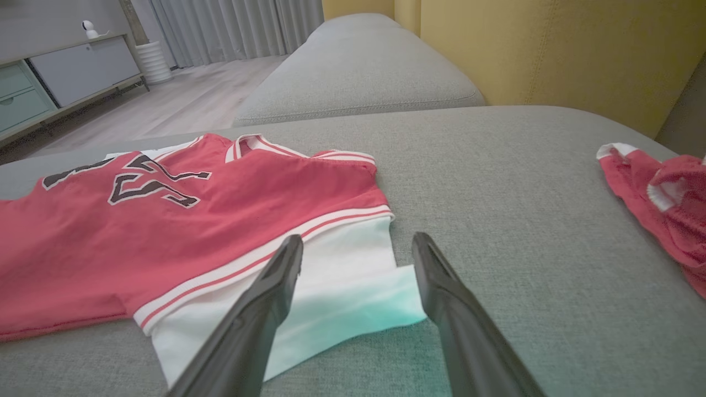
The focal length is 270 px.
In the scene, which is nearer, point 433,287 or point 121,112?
point 433,287

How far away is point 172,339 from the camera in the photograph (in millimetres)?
142

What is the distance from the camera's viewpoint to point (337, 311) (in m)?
0.143

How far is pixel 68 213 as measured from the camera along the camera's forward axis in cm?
18.7

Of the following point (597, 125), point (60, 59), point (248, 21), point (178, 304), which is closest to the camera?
point (178, 304)

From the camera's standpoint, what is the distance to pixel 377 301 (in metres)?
0.143

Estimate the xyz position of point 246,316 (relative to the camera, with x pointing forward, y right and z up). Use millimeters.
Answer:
(73, -29, -26)

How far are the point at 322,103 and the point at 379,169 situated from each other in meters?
0.369

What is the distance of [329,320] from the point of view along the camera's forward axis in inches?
5.61

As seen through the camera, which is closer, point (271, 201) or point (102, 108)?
point (271, 201)

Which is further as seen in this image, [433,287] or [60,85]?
[60,85]

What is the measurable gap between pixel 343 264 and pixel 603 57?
1.802 feet

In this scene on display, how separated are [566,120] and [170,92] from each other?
2943mm

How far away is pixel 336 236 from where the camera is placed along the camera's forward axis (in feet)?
0.581

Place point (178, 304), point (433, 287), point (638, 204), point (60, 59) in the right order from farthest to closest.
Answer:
point (60, 59) → point (638, 204) → point (178, 304) → point (433, 287)

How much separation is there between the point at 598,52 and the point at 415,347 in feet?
1.813

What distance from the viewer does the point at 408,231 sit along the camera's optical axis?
0.189m

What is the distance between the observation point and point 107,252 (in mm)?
180

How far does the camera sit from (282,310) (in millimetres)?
85

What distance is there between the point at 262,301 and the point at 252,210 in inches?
5.25

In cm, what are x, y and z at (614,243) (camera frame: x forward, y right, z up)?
(16.8, 16.7, -1.5)

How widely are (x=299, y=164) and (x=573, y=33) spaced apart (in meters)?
0.492

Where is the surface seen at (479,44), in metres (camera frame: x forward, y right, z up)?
(0.611, 0.287, 0.404)
